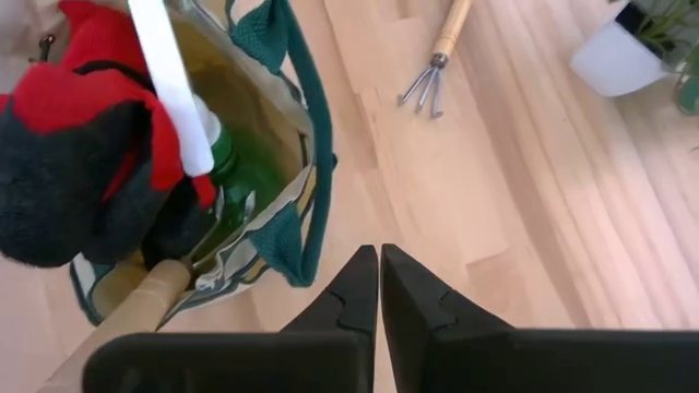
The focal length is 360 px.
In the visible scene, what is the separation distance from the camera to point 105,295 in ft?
0.535

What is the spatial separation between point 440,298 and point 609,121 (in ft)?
1.264

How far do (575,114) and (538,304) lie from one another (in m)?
0.190

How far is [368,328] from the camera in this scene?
0.061m

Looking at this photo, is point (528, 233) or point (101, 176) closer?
point (101, 176)

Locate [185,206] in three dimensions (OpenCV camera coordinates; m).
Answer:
(-0.066, 0.003, 0.145)

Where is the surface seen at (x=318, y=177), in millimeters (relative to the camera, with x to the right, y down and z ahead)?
(-14, -11, 176)

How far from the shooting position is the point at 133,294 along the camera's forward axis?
14.5 centimetres

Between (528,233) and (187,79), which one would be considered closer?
(187,79)

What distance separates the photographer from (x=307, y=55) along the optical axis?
18.3 centimetres

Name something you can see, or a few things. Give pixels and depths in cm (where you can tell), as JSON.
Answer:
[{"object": "red-and-black gloves", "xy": [75, 164], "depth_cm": 9.3}, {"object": "wooden handle", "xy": [143, 306], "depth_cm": 14.1}, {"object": "green spray bottle", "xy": [246, 174]}]

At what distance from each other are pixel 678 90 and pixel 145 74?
367 millimetres

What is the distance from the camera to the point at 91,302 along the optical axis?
0.167m

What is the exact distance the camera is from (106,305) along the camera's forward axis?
162 mm

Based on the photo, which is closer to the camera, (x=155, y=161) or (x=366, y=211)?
(x=155, y=161)

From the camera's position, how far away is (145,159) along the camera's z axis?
11.7 centimetres

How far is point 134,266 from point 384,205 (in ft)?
0.662

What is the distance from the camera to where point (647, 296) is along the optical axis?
320 mm
